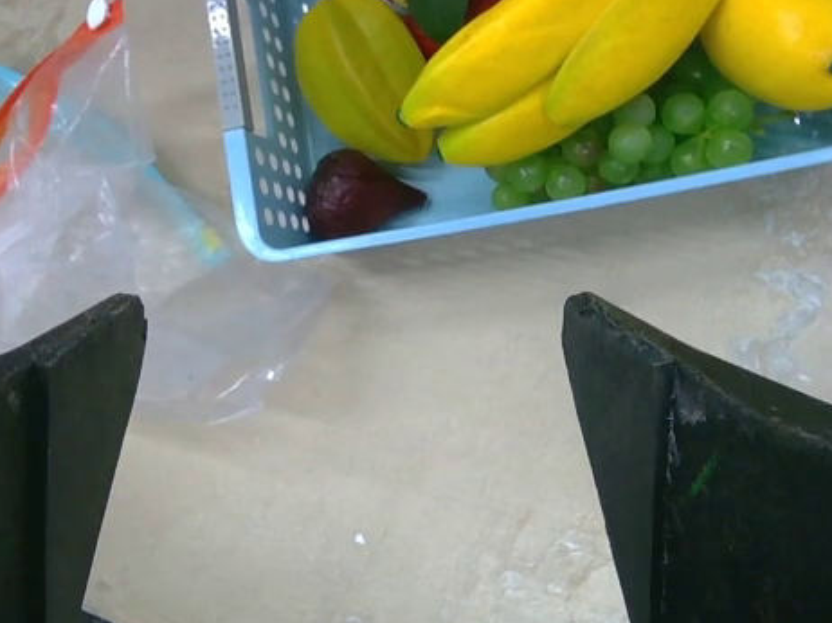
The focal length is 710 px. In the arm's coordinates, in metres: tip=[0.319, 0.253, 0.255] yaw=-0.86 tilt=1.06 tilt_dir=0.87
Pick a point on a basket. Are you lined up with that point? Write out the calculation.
Basket: at (222, 63)
Where the gripper would land, going straight down: (474, 326)
Error right in the image ≈ -0.105 m
Error up in the image ≈ 0.122 m
Image right, in the arm's axes = (cos(yaw), sin(yaw)) = (cos(-0.86), sin(-0.86)) = (0.652, -0.758)
Image up, in the arm's axes = (-sin(yaw), cos(yaw)) = (0.758, 0.652)
Move = error right × image right + error up × image up = -0.105 × (0.652, -0.758) + 0.122 × (0.758, 0.652) = (0.024, 0.159) m
New position = tip + move = (0.319, 0.253) + (0.024, 0.159) = (0.343, 0.412) m
Length of the move = √(0.024² + 0.159²) = 0.161 m
Lined up (within 0.02 m)? 0.161 ≥ 0.02, so no
